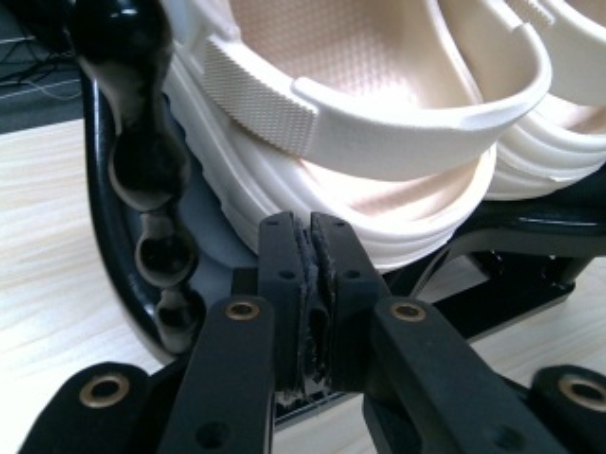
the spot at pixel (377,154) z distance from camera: 10.6 centimetres.
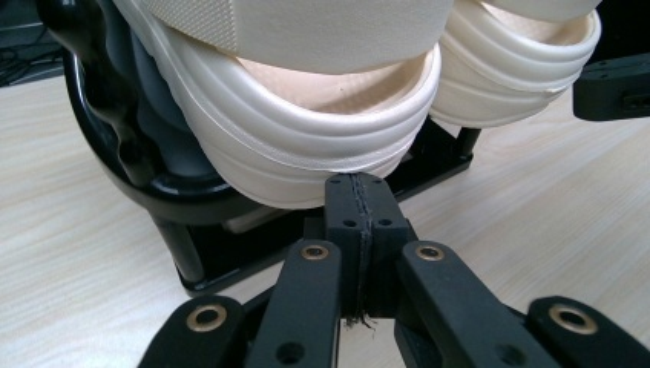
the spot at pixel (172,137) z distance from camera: 15.7 centimetres.
